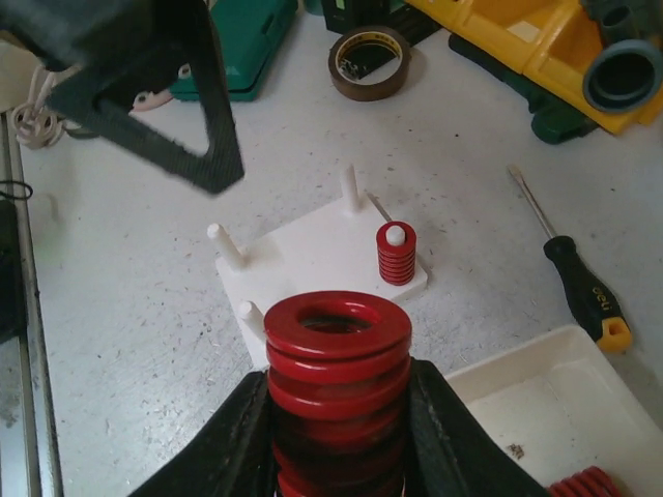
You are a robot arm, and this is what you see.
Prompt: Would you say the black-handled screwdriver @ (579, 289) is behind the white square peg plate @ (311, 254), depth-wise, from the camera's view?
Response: No.

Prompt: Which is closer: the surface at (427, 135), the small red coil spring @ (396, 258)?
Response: The small red coil spring @ (396, 258).

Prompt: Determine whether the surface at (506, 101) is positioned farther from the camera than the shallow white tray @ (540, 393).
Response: Yes.

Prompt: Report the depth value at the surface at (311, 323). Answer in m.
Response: 0.097 m.

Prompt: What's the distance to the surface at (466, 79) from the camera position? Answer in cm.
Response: 48.1 cm.

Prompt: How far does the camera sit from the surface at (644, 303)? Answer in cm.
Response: 30.6 cm.

